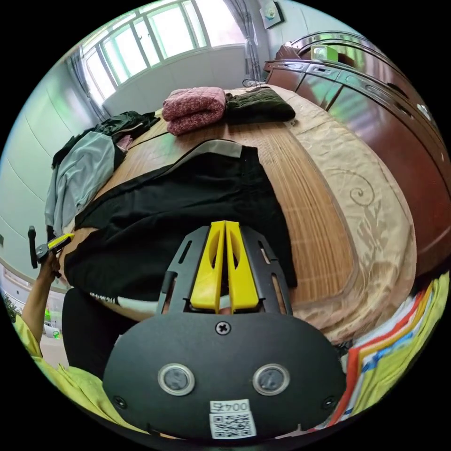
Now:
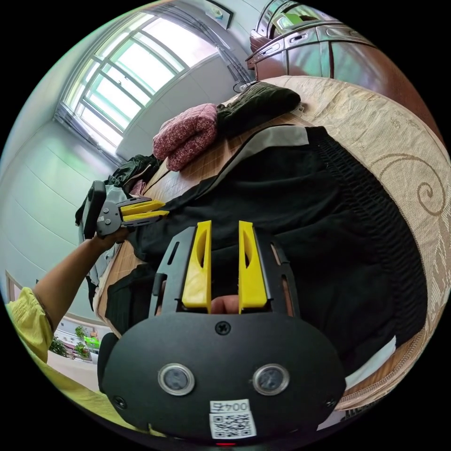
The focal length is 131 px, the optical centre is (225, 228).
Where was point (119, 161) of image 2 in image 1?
[102, 113]
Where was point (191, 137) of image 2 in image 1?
[200, 112]
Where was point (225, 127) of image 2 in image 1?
[229, 114]
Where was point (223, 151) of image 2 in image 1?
[223, 132]
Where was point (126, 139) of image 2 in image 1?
[117, 93]
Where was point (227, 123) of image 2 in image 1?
[233, 112]
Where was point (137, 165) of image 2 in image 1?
[130, 120]
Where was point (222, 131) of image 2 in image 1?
[225, 116]
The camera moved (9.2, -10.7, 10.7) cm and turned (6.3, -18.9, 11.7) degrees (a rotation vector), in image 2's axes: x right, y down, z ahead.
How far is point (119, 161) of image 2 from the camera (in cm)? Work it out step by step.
In image 1: (102, 113)
Lens distortion: too large to triangulate
Depth by eye ≈ 218.8 cm
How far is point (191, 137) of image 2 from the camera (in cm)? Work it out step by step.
In image 1: (200, 112)
Lens distortion: too large to triangulate
Depth by eye ≈ 49.4 cm
